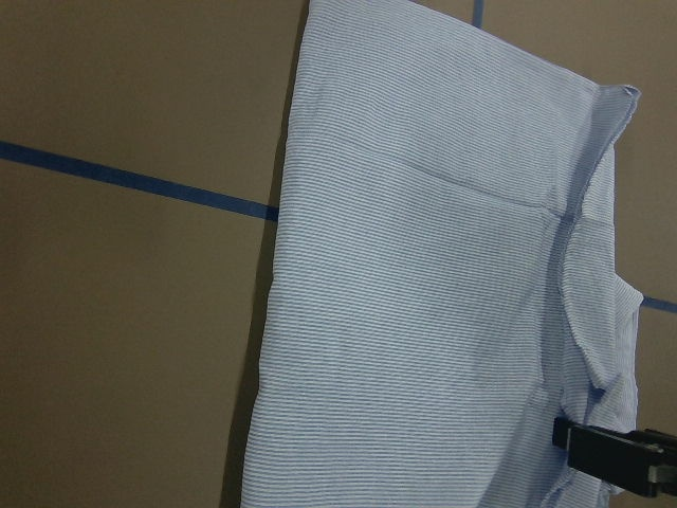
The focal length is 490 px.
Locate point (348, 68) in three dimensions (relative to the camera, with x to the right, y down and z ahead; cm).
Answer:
(0.7, -14.1, 36.8)

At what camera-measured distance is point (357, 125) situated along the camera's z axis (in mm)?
362

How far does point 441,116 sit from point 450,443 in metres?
0.252

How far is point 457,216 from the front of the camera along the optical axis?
0.393 metres

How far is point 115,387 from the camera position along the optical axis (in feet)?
0.943

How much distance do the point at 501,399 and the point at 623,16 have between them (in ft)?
1.362

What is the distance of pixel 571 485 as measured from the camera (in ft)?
1.300

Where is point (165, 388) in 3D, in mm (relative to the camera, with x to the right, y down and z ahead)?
(-105, 80, 298)

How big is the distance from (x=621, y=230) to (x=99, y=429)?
1.532 feet

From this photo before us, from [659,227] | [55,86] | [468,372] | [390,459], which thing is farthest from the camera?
[659,227]

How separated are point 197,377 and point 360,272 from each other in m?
0.130

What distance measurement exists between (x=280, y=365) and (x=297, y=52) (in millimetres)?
221

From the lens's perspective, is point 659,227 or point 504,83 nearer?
point 504,83

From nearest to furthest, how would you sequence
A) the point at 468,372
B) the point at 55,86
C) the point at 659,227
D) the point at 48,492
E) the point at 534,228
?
the point at 48,492, the point at 55,86, the point at 468,372, the point at 534,228, the point at 659,227

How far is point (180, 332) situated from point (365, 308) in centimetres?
12.6

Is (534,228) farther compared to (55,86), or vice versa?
(534,228)

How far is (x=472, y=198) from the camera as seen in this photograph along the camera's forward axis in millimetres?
400

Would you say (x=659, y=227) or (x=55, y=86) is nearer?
(x=55, y=86)

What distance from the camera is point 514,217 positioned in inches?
16.25

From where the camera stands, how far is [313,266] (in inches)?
13.22

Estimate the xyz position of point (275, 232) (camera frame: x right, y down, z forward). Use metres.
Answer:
(-0.043, -0.017, 0.336)

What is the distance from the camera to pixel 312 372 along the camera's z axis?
12.85 inches

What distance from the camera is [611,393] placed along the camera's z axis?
0.418m
